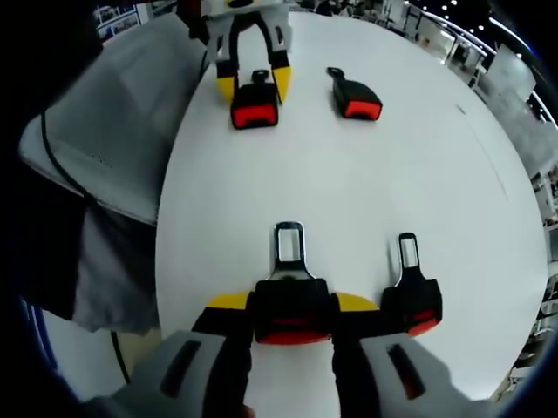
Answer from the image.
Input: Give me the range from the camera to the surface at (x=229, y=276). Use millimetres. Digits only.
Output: 131
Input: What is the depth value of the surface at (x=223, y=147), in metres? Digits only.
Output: 0.176
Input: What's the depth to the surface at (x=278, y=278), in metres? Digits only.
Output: 0.124
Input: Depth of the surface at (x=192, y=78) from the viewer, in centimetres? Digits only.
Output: 24.7
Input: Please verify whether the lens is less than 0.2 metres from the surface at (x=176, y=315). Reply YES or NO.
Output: YES
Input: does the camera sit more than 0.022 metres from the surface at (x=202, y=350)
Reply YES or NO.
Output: YES
